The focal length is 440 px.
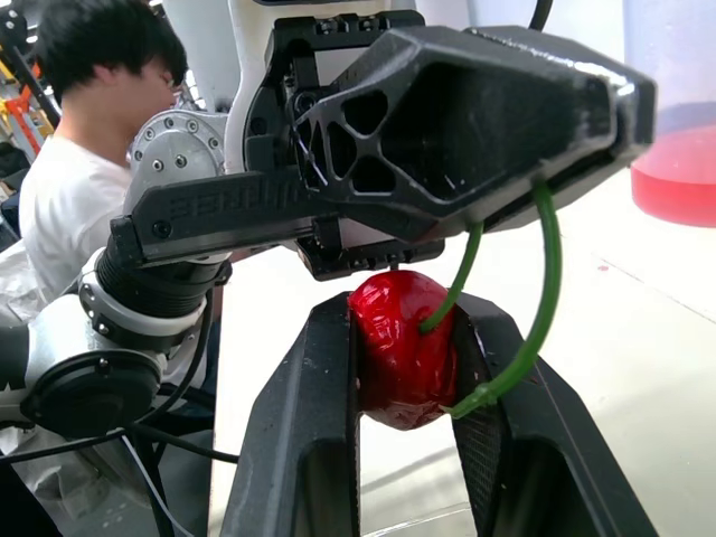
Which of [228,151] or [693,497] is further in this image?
[693,497]

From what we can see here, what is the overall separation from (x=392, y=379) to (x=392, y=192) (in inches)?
1.23

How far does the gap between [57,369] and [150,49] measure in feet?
2.417

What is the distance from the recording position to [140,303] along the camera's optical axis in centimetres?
22.9

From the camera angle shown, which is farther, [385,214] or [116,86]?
[116,86]

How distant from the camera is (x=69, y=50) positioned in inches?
29.27

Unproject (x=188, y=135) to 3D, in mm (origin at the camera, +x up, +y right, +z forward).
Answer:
(57, -73, 187)

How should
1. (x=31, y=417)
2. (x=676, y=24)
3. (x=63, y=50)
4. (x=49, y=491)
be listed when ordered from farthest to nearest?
1. (x=49, y=491)
2. (x=63, y=50)
3. (x=676, y=24)
4. (x=31, y=417)

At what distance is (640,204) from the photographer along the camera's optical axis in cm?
46.3

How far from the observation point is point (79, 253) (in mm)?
773

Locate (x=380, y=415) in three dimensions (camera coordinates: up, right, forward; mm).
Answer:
(-26, 4, 78)

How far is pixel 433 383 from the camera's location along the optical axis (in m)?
0.074

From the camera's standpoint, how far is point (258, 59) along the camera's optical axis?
11.0 cm

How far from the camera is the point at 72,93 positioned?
78.1 centimetres

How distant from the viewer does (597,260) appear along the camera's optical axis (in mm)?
417

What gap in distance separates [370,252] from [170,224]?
0.047 metres

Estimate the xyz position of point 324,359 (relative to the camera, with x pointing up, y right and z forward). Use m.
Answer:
(-0.014, -0.005, 0.065)

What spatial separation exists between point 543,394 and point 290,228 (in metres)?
0.066

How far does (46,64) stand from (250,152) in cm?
89.6

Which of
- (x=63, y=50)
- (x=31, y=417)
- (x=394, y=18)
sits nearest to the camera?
(x=394, y=18)

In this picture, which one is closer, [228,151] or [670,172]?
[228,151]

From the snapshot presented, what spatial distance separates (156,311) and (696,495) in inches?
11.87

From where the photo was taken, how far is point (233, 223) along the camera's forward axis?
101 mm
